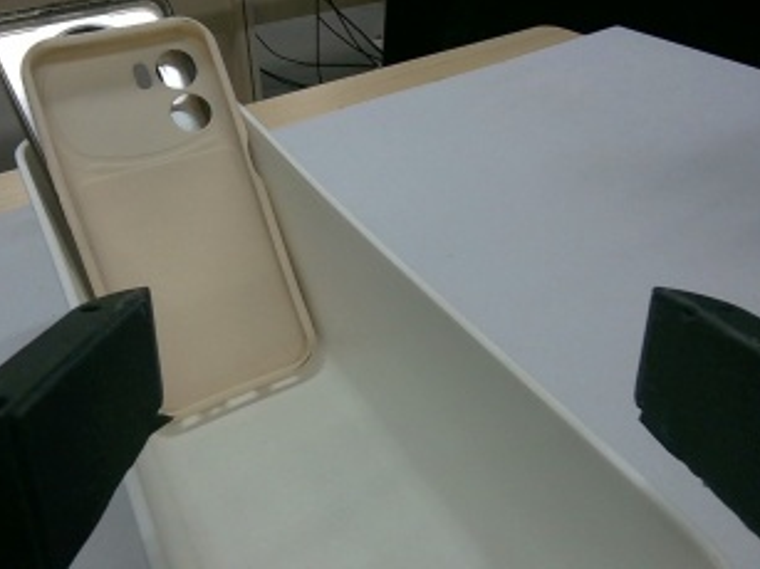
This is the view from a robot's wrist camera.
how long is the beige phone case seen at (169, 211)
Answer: 16.8cm.
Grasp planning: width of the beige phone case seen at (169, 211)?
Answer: 8.3cm.
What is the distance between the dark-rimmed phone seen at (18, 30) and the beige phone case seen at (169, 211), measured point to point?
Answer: 9.3cm.
